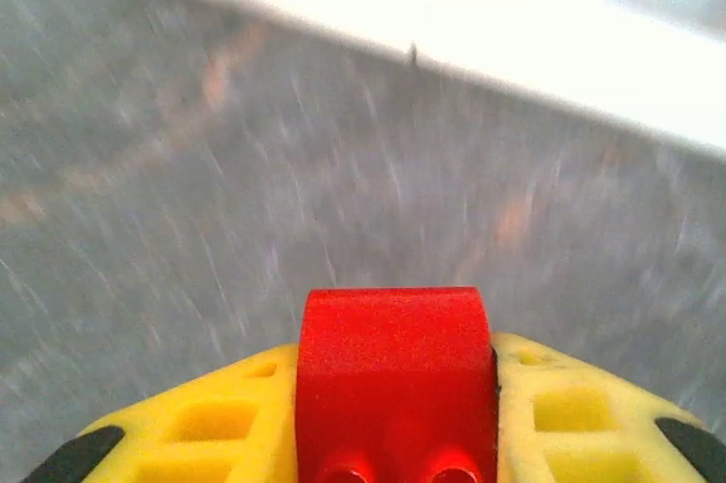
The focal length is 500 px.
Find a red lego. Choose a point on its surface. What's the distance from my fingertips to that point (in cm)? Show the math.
Where the fingertips would meet: pixel (402, 365), depth ≈ 9.4 cm
Red lego: pixel (398, 394), depth ≈ 7.3 cm
Ahead = object depth - fingertip depth = 7.3 - 9.4 = -2.1 cm
Right of the fingertips ≈ -0.1 cm
Down from the fingertips ≈ -0.3 cm
Distance = √(ahead² + right² + down²) = √((-2.1)² + (-0.1)² + (-0.3)²) = 2.1 cm
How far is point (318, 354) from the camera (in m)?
0.076
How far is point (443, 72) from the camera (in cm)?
17.6
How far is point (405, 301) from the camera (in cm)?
8.4
